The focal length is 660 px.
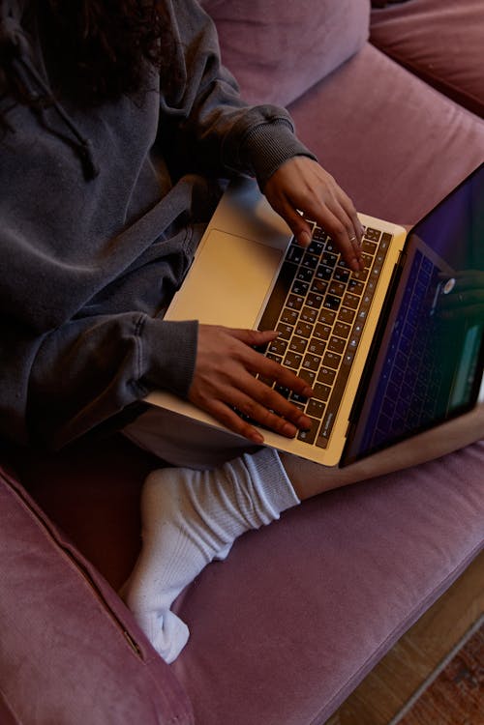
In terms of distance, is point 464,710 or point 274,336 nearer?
point 274,336

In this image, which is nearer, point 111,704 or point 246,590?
point 111,704

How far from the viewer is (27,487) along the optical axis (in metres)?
0.85

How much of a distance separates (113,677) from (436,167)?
35.1 inches

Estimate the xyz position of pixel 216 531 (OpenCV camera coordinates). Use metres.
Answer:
(-0.03, 0.20, 0.79)

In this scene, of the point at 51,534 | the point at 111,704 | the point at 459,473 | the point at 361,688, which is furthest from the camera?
the point at 361,688

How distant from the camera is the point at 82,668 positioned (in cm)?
62

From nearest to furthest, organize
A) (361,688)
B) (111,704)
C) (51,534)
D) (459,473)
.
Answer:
(111,704)
(51,534)
(459,473)
(361,688)

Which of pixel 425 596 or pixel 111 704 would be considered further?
pixel 425 596

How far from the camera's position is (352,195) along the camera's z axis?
41.6 inches

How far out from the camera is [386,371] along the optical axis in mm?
769

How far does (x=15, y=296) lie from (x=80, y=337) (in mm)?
90

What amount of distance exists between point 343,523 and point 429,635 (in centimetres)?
43

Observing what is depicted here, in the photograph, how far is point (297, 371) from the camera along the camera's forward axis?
0.78 metres

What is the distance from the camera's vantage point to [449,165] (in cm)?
109

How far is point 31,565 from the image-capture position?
683 millimetres

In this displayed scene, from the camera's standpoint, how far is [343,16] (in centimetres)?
110

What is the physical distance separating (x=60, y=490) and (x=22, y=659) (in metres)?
0.26

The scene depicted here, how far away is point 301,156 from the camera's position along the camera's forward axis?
0.84 meters

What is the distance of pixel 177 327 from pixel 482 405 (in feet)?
1.20

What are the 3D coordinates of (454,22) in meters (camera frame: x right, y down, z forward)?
(0.40, -0.64, 1.24)

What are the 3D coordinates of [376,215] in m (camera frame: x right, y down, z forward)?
(0.21, -0.24, 1.05)

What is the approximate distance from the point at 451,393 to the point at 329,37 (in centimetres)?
72
